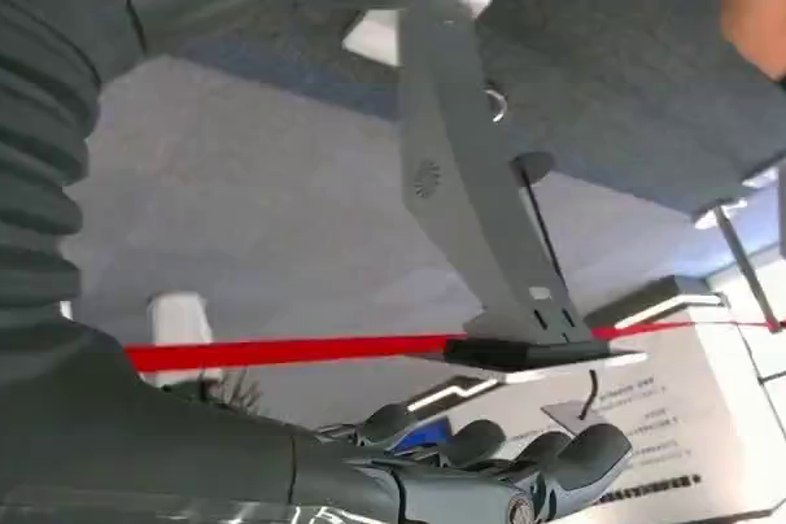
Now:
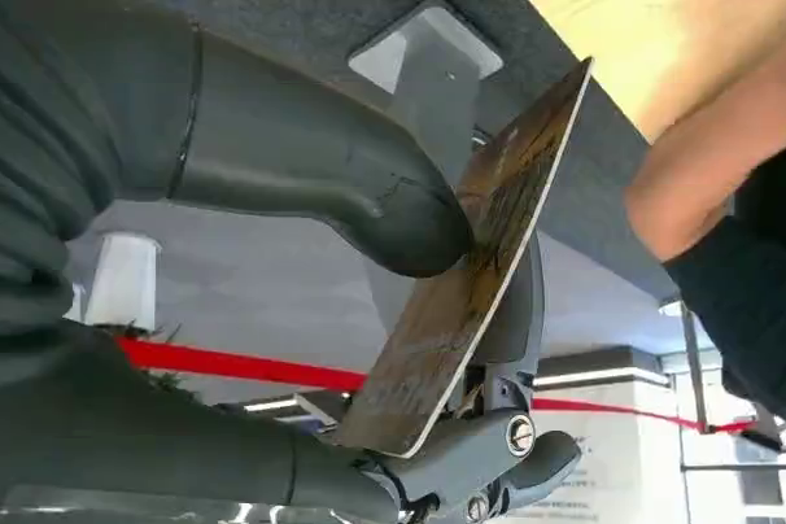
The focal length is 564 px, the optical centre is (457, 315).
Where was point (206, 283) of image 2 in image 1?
[255, 325]
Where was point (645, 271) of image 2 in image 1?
[670, 188]
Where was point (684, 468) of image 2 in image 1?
[761, 380]
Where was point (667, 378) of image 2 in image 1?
[718, 297]
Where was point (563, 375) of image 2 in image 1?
[621, 320]
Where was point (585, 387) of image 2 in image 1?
[643, 326]
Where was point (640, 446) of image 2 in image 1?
[712, 372]
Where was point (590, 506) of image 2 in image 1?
[679, 442]
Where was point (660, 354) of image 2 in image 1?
[705, 275]
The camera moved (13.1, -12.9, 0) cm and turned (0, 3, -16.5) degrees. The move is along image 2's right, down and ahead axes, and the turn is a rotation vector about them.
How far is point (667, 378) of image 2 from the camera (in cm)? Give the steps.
In image 1: (718, 297)
Lens distortion: small
Corrected for the turn = (718, 297) rotated by (0, -3, 16.5) degrees = (678, 366)
Shift in y = 366 - 378 = -12 px
Pixels from centre = 366 - 315 = 51 px
Depth = (focal length * move down - pixels from centre * move ahead) / shift = (564 * (-12.9) - 51 * 0) / (-12) = (-7275.6 - 0) / (-12) = -7275.6 / (-12) = 606.3 cm
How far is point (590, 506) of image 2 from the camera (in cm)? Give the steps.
In image 1: (679, 442)
Lens distortion: small
Corrected for the turn = (679, 442) rotated by (0, -3, 16.5) degrees = (602, 493)
Shift in y = 493 - 506 = -13 px
Pixels from centre = 493 - 315 = 178 px
Depth = (focal length * move down - pixels from centre * move ahead) / shift = (564 * (-12.9) - 178 * 0) / (-13) = (-7275.6 - 0) / (-13) = -7275.6 / (-13) = 559.7 cm
